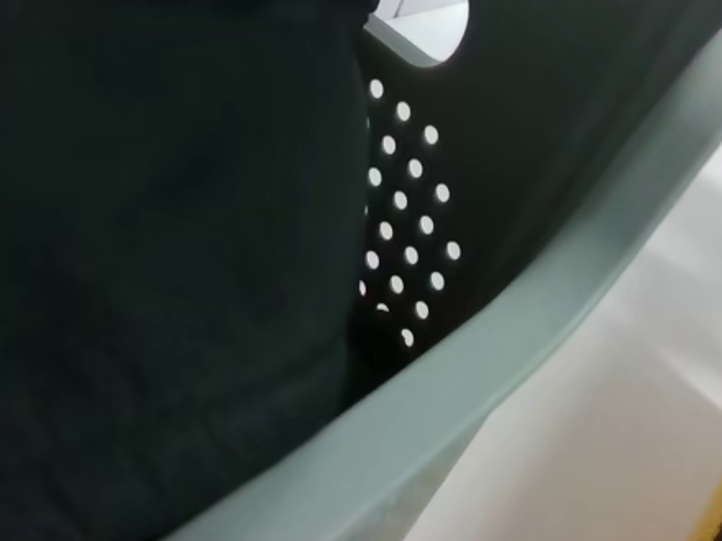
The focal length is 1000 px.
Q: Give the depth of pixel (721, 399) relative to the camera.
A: 42.3 centimeters
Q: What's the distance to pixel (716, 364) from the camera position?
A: 44.1 centimeters
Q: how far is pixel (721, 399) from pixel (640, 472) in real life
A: 7.3 centimeters
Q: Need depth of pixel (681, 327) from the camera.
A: 45.4 centimeters
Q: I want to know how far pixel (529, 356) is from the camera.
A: 12.9 centimeters
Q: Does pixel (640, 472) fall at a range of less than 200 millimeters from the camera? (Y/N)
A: N
